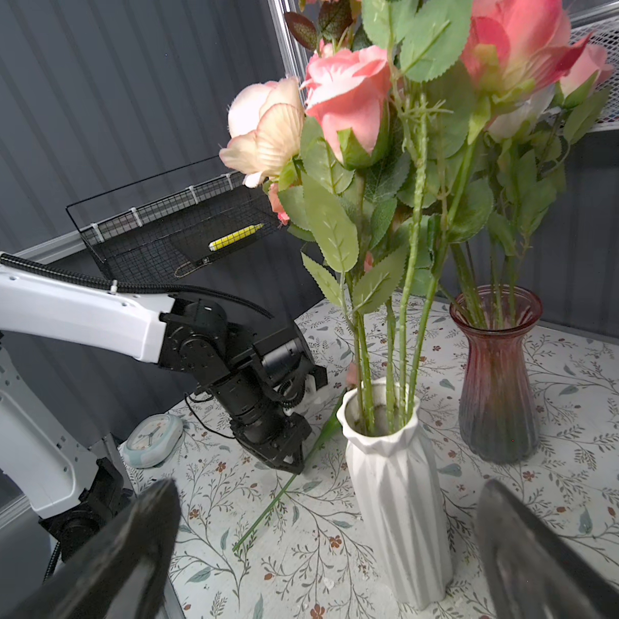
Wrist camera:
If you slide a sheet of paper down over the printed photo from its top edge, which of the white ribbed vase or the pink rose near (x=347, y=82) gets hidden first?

The pink rose.

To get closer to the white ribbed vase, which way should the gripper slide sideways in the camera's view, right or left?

Right.

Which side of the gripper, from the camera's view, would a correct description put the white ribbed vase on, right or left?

Right.

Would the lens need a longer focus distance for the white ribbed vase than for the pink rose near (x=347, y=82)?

Yes.

